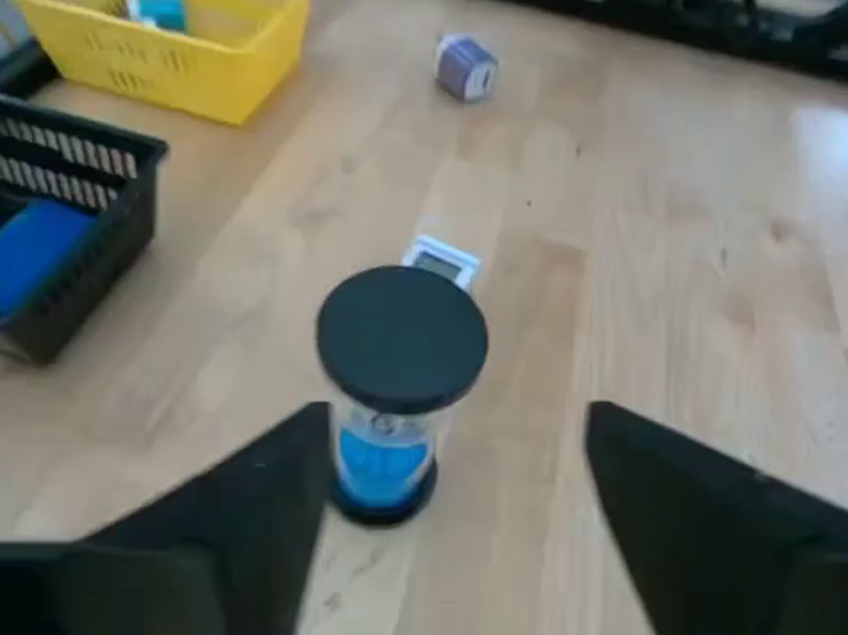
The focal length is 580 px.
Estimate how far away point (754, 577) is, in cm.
6.3
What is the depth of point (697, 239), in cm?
33.6
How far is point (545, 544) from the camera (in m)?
0.222
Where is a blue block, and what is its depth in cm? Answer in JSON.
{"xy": [11, 263], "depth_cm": 25.2}
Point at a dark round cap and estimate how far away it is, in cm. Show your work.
Location: (404, 339)
Edges: (318, 339), (486, 339)
Size in the image = 486 - 318 = 168 px
True size: about 4.4 cm
Depth = focal length * true size / size in the image = 580 * 4.4 / 168 = 15.2 cm
